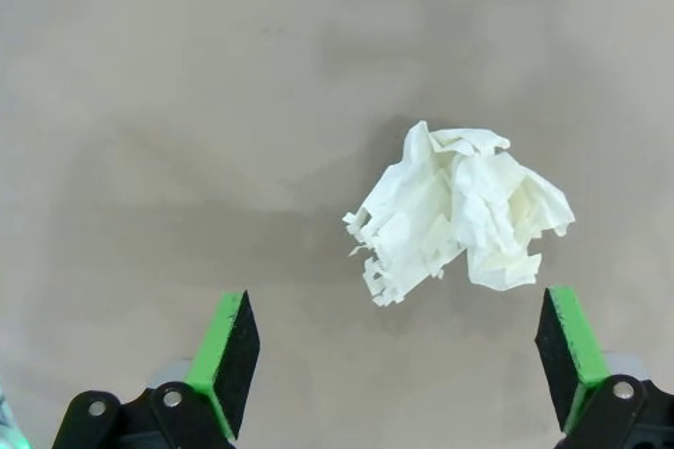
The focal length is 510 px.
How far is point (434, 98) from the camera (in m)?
0.179
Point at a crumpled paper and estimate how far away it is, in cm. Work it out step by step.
Location: (457, 213)
Opposite edges: (398, 303), (509, 156)
Size in pixels = √((509 − 398)² + (303 − 156)²) = 184 px
Actual size ≈ 6.3 cm
Depth = focal length × actual size / size in pixels = 510 × 6.3 / 184 = 17.5 cm
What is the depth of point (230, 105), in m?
0.181
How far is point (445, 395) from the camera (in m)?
0.206
